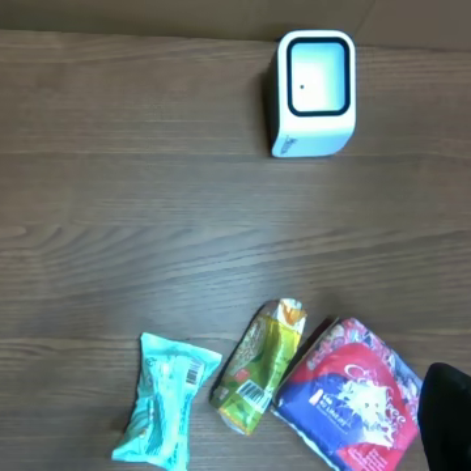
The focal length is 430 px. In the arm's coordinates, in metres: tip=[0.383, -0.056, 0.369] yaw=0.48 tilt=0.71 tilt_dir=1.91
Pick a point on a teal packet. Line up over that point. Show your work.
Teal packet: pixel (179, 365)
Going straight down, the gripper lands at: (148, 352)
Gap right in the image: about 0.032 m
Gap up in the image: about -0.013 m
Image right, in the arm's axes = (cos(yaw), sin(yaw)) = (cos(0.48), sin(0.48)) = (0.887, 0.462)
Image up, in the arm's axes = (-sin(yaw), cos(yaw)) = (-0.462, 0.887)
Move = gap right * image right + gap up * image up = 0.032 * (0.887, 0.462) + (-0.013) * (-0.462, 0.887) = (0.034, 0.003) m
Target = tip + move = (0.383, -0.056) + (0.034, 0.003) = (0.417, -0.053) m
Length of the move = sqrt(0.034^2 + 0.003^2) = 0.034 m
Lined up already (within 0.02 m)? 0.034 >= 0.02, so no
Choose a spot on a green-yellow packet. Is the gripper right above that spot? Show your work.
Green-yellow packet: pixel (244, 393)
Going straight down, the gripper lands at: (148, 352)
Gap right in the image: about 0.091 m
Gap up in the image: about -0.037 m
Image right, in the arm's axes = (cos(yaw), sin(yaw)) = (cos(0.48), sin(0.48)) = (0.887, 0.462)
Image up, in the arm's axes = (-sin(yaw), cos(yaw)) = (-0.462, 0.887)
Move = gap right * image right + gap up * image up = 0.091 * (0.887, 0.462) + (-0.037) * (-0.462, 0.887) = (0.098, 0.009) m
Target = tip + move = (0.383, -0.056) + (0.098, 0.009) = (0.481, -0.047) m
Length of the move = sqrt(0.098^2 + 0.009^2) = 0.098 m
Lined up (within 0.02 m)? 0.098 >= 0.02, so no
